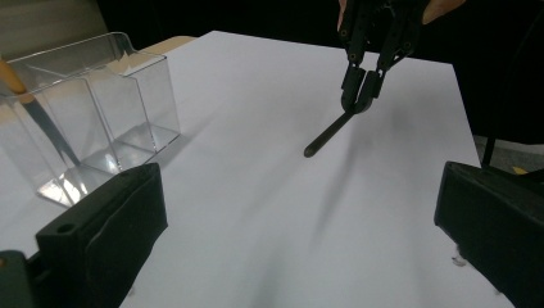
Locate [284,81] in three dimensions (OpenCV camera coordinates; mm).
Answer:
(18, -112, 429)

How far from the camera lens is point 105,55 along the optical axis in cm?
25.7

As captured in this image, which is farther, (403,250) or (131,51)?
(131,51)

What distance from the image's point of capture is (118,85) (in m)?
0.21

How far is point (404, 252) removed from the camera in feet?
0.66

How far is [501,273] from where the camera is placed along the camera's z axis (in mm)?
69

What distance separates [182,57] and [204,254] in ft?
1.33

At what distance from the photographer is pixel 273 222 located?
0.22 meters

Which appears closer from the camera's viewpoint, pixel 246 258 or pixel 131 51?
pixel 246 258

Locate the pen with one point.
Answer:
(329, 135)

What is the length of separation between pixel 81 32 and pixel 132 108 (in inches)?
65.22

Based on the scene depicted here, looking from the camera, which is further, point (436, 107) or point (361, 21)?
point (436, 107)

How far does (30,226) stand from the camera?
0.676ft

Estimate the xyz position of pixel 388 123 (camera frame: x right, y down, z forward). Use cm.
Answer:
(14.4, -3.8, 34.5)

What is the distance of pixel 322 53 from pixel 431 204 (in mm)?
383

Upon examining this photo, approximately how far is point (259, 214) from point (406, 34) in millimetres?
186

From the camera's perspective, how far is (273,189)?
0.815 feet

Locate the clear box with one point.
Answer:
[122,96]

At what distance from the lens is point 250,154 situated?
28.5cm
